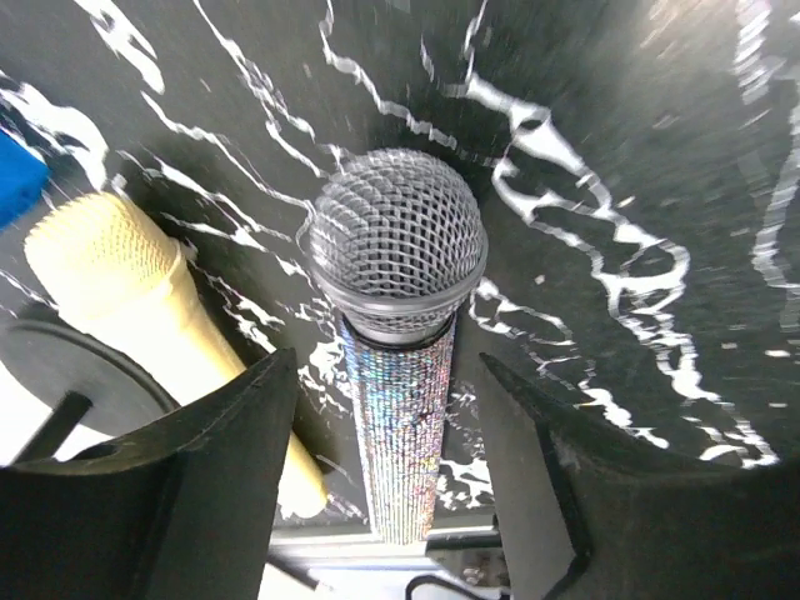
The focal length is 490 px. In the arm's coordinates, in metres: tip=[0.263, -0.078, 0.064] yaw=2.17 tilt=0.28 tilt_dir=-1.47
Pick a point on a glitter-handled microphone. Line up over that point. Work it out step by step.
Glitter-handled microphone: pixel (398, 426)
Where the gripper would land: (388, 354)
Error right in the image ≈ 0.003 m
Error up in the image ≈ -0.045 m
Image right, in the arm's axes = (cos(yaw), sin(yaw)) = (cos(2.17), sin(2.17)) = (-0.564, 0.826)
Image up, in the arm's axes = (-sin(yaw), cos(yaw)) = (-0.826, -0.564)
Move = error right × image right + error up × image up = 0.003 × (-0.564, 0.826) + (-0.045) × (-0.826, -0.564) = (0.035, 0.028) m
Goal = tip + move = (0.263, -0.078) + (0.035, 0.028) = (0.298, -0.050) m
Length of the move = √(0.035² + 0.028²) = 0.045 m
Lined up already (within 0.02 m)? 0.045 ≥ 0.02, so no
